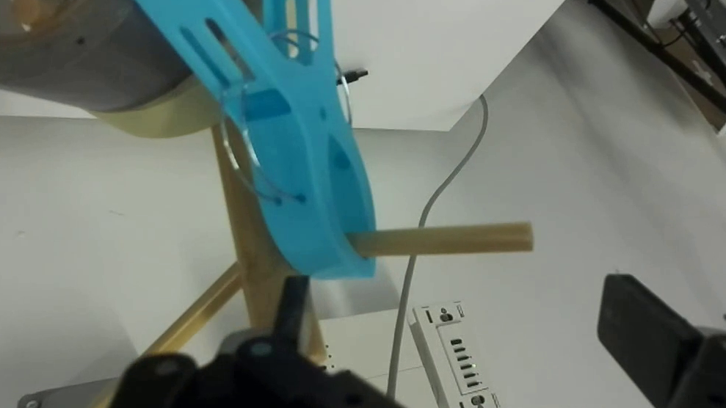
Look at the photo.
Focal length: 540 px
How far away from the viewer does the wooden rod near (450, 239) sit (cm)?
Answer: 16 cm.
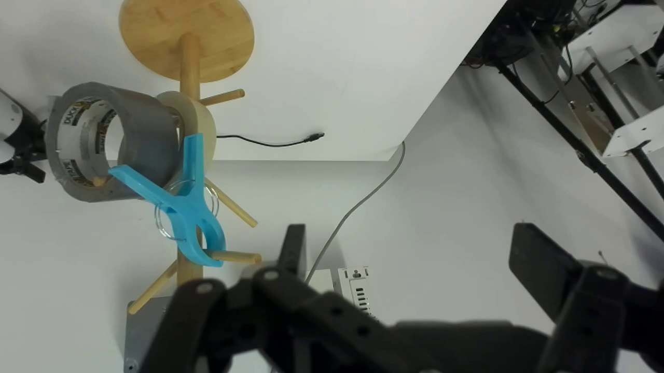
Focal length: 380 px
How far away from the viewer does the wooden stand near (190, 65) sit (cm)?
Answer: 46 cm.
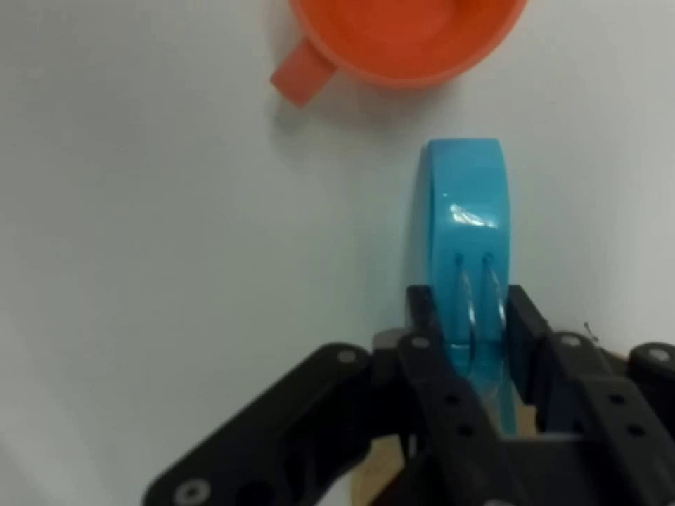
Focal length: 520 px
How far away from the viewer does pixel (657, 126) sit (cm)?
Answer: 16 cm.
